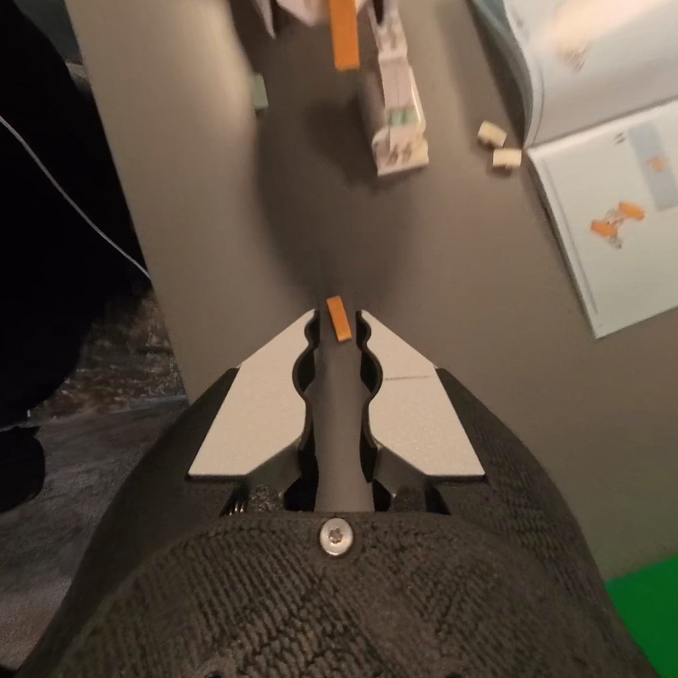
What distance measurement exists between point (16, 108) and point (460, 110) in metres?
0.29

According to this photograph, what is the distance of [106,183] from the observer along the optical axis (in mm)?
271

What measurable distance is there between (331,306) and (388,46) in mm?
138

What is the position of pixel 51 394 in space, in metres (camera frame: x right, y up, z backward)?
(-0.288, -0.056, -0.285)

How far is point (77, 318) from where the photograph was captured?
26.8 centimetres

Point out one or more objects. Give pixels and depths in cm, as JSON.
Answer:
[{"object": "table", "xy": [458, 293], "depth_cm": 17.4}, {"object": "open instruction booklet", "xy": [605, 220], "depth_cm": 17.8}, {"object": "long white lego build", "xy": [398, 110], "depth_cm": 15.7}, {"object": "thin orange lego tile", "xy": [338, 318], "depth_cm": 16.3}]

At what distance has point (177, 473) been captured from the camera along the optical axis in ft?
0.21

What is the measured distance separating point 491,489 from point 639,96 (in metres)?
0.27

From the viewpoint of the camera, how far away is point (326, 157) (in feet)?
0.56

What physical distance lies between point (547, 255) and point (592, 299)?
0.127 feet

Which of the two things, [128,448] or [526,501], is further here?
[128,448]

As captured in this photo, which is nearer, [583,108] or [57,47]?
[583,108]

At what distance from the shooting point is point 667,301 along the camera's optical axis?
0.18 metres

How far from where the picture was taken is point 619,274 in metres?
0.18

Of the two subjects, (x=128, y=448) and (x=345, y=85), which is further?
(x=128, y=448)

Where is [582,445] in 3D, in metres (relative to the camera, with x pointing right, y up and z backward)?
(0.150, -0.066, -0.176)

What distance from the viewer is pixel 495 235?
17.7 centimetres

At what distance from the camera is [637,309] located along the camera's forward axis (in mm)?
179
